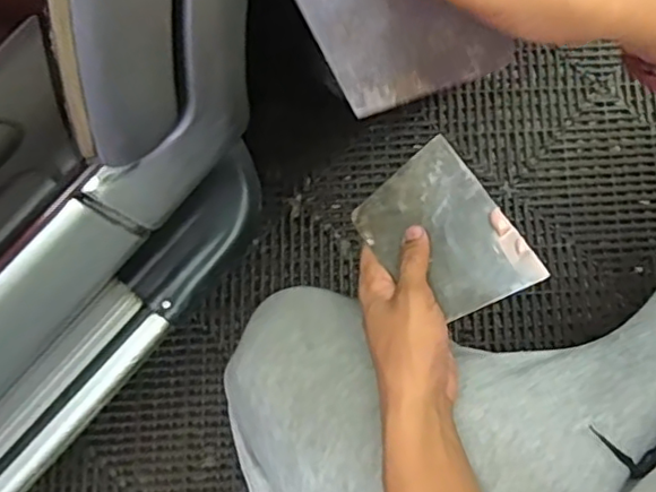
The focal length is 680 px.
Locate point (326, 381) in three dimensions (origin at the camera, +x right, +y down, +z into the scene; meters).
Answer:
(0.001, 0.101, 0.522)

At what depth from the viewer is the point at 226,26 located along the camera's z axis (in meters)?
0.396

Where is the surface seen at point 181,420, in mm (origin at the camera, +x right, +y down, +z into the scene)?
(-178, 217, 908)

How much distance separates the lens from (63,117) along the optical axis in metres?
0.399

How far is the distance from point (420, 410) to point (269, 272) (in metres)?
0.494

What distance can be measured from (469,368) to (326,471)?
13.3cm

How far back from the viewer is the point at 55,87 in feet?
1.219

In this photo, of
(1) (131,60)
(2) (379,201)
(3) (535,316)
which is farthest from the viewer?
(3) (535,316)

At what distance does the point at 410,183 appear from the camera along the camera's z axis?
1.764 ft

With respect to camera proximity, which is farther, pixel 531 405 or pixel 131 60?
pixel 531 405

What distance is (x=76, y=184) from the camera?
0.478 m

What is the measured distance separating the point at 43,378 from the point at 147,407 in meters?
0.284

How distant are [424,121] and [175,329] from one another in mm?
429

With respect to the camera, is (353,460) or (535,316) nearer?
(353,460)

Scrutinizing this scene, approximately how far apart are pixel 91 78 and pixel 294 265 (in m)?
0.568

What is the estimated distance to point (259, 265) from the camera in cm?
92.4

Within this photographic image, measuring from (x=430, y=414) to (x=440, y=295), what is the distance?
90 millimetres

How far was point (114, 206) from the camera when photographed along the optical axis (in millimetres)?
497

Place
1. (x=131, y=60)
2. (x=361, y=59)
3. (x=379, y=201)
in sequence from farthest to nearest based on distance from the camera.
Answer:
(x=379, y=201) > (x=131, y=60) > (x=361, y=59)

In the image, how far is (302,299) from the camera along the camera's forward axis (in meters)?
0.566

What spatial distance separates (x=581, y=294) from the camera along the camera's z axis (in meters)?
0.850

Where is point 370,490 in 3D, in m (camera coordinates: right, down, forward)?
(0.033, 0.175, 0.499)
